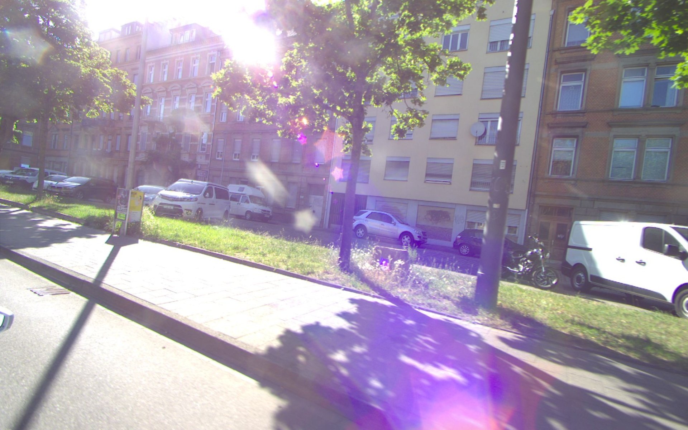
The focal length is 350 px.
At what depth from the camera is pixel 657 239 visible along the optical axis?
810 cm

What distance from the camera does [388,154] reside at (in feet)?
81.1

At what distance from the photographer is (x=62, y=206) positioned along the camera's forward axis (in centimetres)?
1476

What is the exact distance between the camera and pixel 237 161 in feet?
105

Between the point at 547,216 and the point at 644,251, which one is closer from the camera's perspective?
the point at 644,251

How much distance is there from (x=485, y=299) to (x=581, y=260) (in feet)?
20.0

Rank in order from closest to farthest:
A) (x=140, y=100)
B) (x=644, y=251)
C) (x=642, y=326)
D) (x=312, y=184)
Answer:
(x=642, y=326)
(x=644, y=251)
(x=140, y=100)
(x=312, y=184)

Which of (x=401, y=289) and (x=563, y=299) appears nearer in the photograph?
(x=401, y=289)

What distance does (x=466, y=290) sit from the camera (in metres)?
7.03

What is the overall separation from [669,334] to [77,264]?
387 inches

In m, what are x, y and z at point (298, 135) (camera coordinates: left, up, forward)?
(1.27, 2.30, 9.51)

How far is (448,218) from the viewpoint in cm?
2263

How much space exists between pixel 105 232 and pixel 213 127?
86.3 feet

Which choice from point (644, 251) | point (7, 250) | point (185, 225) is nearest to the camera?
point (7, 250)

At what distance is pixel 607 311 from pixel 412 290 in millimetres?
3837

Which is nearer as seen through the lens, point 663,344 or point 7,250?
point 663,344

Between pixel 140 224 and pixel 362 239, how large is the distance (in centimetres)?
1308

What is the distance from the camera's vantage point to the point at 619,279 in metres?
8.71

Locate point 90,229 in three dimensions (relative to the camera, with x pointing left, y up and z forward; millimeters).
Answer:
(7592, -141, 10507)

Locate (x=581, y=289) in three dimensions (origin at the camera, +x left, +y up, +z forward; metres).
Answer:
(-6.60, -1.76, 9.93)

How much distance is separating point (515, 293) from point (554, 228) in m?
14.9

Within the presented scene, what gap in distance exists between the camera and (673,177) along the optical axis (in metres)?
17.2

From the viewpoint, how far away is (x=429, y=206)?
23.3 meters
